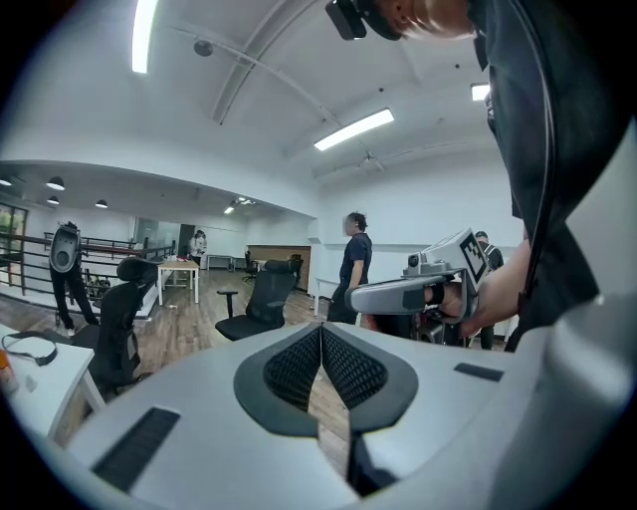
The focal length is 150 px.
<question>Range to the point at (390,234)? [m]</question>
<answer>2.73 m.</answer>
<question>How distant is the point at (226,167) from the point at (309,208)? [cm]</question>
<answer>203 cm.</answer>
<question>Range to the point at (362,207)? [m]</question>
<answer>3.17 m.</answer>
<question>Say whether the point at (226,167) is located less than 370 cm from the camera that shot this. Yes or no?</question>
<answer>Yes.</answer>
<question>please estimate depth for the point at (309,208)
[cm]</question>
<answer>362 cm.</answer>
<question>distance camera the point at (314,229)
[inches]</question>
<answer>155 in.</answer>
